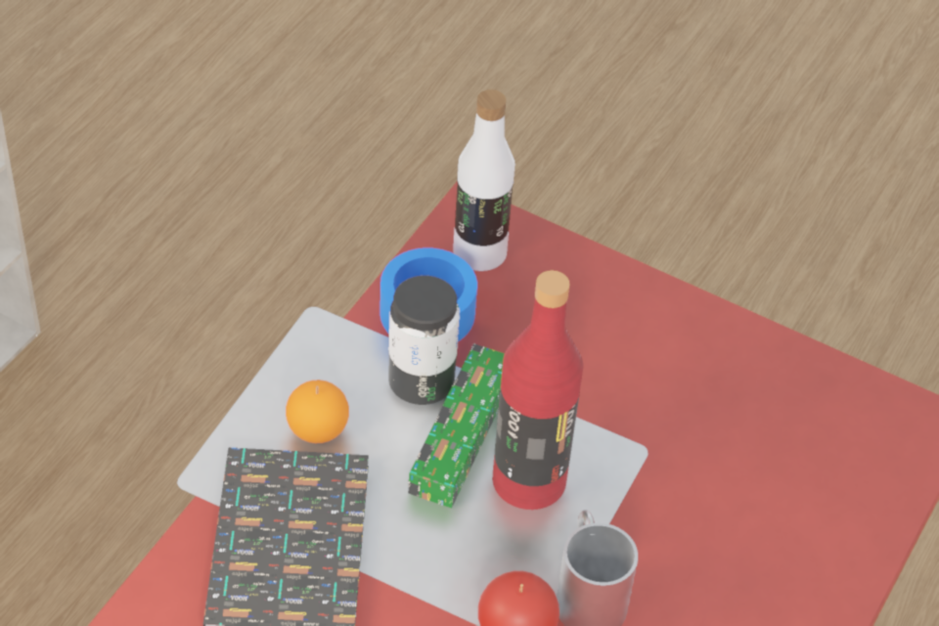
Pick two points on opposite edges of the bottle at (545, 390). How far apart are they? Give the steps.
Actual size ~ 7.4 cm
Edges: (501, 386), (579, 394)
Size in the image = sqrt((579 - 501)**2 + (394 - 386)**2) = 78 px
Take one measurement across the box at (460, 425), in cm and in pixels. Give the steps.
Actual size ~ 5.2 cm
Edges: (438, 415), (484, 437)
Size in the image = sqrt((484 - 438)**2 + (437 - 415)**2) = 51 px
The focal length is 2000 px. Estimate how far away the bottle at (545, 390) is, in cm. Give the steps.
Depth = focal length * actual size / size in the image = 2000 * 7.4 / 78 = 189.7 cm
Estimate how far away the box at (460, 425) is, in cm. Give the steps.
Depth = focal length * actual size / size in the image = 2000 * 5.2 / 51 = 203.9 cm
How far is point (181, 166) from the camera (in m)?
3.536
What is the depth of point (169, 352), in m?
3.259
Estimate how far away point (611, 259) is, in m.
2.229
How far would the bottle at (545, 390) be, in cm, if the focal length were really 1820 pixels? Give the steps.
Depth = focal length * actual size / size in the image = 1820 * 7.4 / 78 = 172.7 cm
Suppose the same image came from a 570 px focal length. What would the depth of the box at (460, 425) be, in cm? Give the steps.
Depth = focal length * actual size / size in the image = 570 * 5.2 / 51 = 58.1 cm
